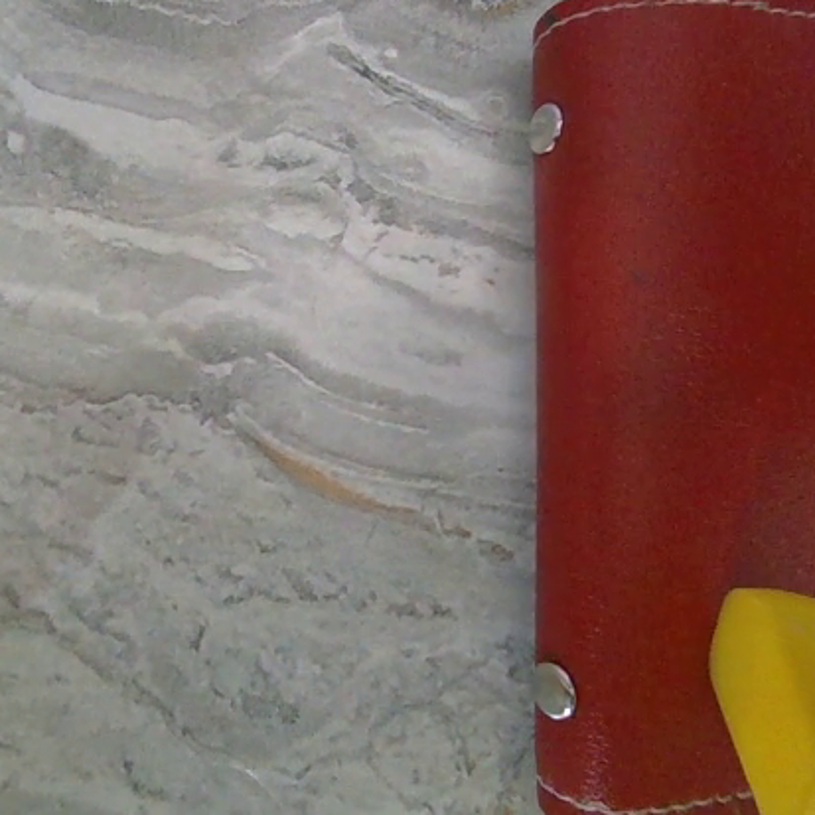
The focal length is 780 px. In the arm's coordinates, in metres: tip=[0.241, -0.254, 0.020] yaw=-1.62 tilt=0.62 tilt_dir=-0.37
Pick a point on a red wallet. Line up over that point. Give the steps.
Red wallet: pixel (735, 135)
Going straight down, the gripper lands at: (314, 619)
Error right in the image ≈ 0.049 m
Error up in the image ≈ 0.061 m
Image right, in the arm's axes = (cos(yaw), sin(yaw)) = (cos(-1.62), sin(-1.62)) = (-0.049, -0.999)
Image up, in the arm's axes = (-sin(yaw), cos(yaw)) = (0.999, -0.049)
Move = error right × image right + error up × image up = 0.049 × (-0.049, -0.999) + 0.061 × (0.999, -0.049) = (0.059, -0.052) m
Goal = tip + move = (0.241, -0.254) + (0.059, -0.052) = (0.300, -0.306) m
Distance to move = √(0.059² + (-0.052)²) = 0.079 m
Already lined up (within 0.02 m)? 0.079 ≥ 0.02, so no
